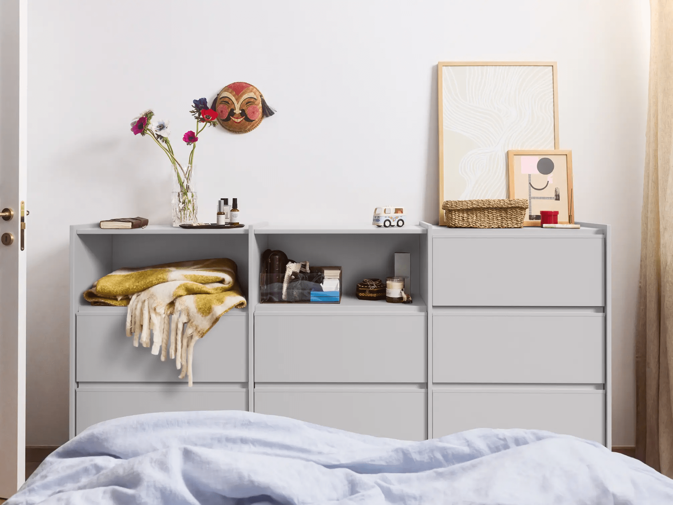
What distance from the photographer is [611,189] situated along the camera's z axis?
2.24 m

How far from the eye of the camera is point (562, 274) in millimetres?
1840

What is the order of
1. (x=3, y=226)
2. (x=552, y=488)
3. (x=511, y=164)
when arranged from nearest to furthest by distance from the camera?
(x=552, y=488)
(x=3, y=226)
(x=511, y=164)

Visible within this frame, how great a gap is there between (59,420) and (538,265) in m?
2.24

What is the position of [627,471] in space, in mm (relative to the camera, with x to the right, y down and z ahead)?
(472, 357, 795)

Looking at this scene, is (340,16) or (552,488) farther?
(340,16)

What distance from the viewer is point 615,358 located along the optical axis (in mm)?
2262

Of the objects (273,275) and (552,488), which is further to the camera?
(273,275)

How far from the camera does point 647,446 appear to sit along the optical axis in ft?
7.06

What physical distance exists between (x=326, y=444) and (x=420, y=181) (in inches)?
58.8

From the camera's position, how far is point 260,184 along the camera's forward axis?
225cm

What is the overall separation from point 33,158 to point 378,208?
1603mm

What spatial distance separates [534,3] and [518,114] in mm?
508

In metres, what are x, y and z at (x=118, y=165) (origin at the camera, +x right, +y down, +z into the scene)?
(-1.00, -0.40, 2.25)

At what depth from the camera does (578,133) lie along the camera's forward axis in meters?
2.24

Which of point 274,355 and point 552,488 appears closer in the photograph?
point 552,488

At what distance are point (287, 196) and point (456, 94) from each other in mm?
895

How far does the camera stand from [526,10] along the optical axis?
7.29 ft

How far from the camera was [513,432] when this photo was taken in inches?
38.2

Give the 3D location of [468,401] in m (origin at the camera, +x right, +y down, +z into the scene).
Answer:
(0.50, 0.56, 1.85)

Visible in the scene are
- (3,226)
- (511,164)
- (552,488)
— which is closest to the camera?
(552,488)

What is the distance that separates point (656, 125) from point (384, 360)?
5.14 feet

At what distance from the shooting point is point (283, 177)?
2.25 metres
